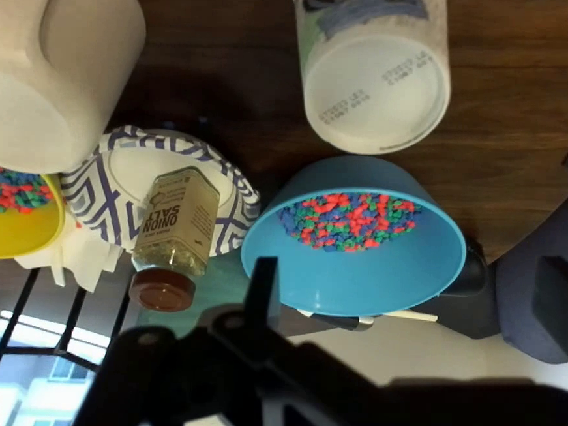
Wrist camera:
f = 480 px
1. what depth is the wooden table seen at (542,59) at
[m] Round it. Format: JSON
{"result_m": 0.29}
2. Would the spot at pixel (295,273) be farther from the viewpoint than the patterned cup seen at (377,79)? Format: JSON
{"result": true}
3. Okay, the blue bowl seen at (355,278) versus the spot at pixel (482,355): which one's closer to the camera? Format: JSON
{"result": "blue bowl seen at (355,278)"}
